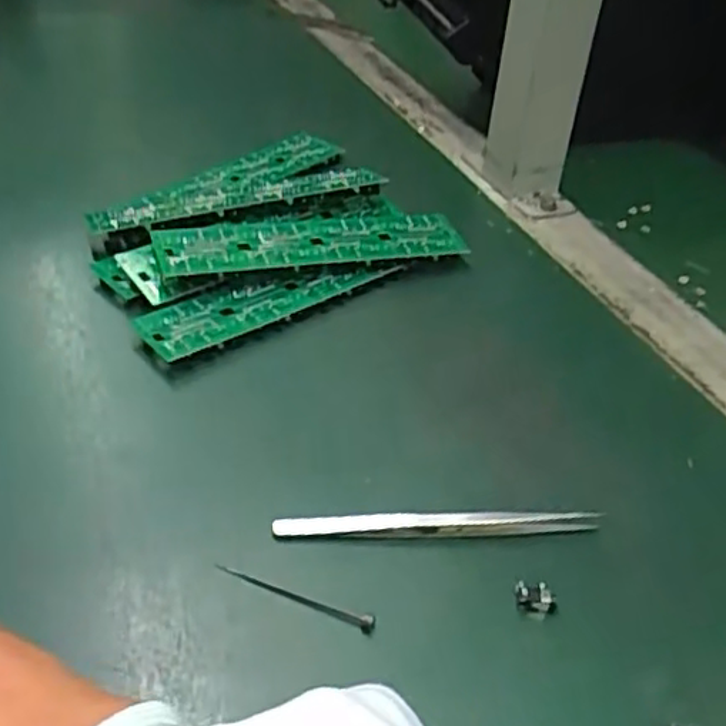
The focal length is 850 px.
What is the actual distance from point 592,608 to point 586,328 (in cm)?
19.4

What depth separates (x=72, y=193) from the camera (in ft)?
3.42

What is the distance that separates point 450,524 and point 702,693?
11.1 cm

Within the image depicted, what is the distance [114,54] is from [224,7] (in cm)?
14.1

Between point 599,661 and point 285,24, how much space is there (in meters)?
0.74

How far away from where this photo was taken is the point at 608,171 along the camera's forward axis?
673 millimetres

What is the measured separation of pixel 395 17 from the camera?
0.75 metres

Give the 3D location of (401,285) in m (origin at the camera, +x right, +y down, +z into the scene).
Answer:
(0.022, -0.045, 0.496)

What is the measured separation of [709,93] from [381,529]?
2.134 feet

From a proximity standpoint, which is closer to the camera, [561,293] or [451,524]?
[451,524]

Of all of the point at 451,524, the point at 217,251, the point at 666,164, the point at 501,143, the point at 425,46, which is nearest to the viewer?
the point at 451,524

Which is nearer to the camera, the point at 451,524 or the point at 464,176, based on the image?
the point at 451,524

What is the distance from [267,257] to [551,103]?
22.8 cm

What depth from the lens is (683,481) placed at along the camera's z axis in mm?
384

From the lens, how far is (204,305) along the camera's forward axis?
0.45 meters

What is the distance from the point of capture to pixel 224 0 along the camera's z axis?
0.95 m

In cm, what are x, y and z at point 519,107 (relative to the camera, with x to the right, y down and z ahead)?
(10.5, -17.0, 57.3)

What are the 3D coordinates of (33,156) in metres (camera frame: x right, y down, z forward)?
(-0.389, -0.244, 1.003)

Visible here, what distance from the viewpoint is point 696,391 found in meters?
0.43

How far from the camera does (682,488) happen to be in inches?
14.98

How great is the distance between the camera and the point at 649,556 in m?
0.35

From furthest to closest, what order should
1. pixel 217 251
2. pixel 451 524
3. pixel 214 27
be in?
pixel 214 27 → pixel 217 251 → pixel 451 524

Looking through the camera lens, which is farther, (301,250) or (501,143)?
(501,143)
